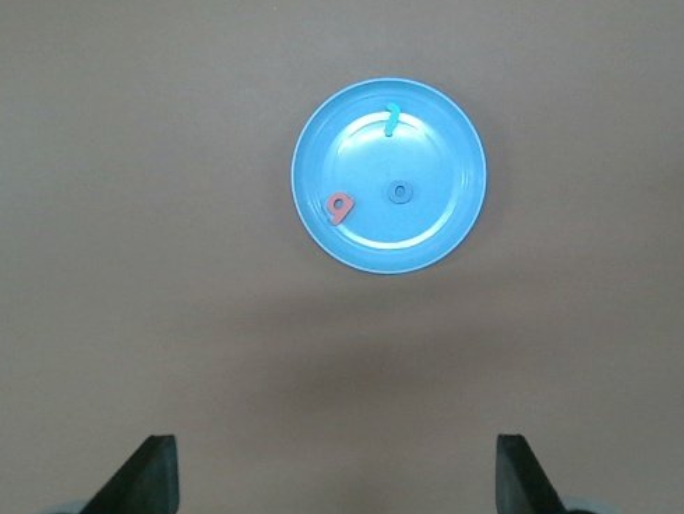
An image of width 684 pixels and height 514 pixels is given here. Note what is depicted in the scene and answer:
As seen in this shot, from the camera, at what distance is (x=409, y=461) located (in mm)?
623

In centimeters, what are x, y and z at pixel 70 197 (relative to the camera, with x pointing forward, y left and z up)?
(59.1, 28.9, 6.4)

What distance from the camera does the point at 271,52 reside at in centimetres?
55.3

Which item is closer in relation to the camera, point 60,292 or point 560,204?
point 560,204

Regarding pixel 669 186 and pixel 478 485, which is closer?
pixel 669 186

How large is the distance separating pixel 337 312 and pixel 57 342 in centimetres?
31.3

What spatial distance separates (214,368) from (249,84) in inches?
12.22

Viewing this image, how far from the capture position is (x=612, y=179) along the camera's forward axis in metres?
0.557

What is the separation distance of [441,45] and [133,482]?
0.517m

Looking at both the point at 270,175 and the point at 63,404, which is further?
the point at 63,404

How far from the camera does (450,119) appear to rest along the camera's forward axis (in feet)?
1.775

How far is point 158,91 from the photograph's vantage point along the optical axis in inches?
22.29

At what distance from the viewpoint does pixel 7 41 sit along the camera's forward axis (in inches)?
22.27

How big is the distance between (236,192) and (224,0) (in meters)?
0.194

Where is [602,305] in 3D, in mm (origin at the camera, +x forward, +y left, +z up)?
(580, -287, -53)

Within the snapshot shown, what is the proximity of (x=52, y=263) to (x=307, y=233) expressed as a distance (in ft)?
0.922

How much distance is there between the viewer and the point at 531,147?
21.88 inches

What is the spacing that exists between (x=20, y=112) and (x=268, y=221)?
282mm

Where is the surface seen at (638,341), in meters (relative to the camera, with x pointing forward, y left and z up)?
(0.585, -0.331, -0.094)

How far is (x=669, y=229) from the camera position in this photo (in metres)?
0.563

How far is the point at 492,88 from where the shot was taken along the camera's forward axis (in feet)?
1.797
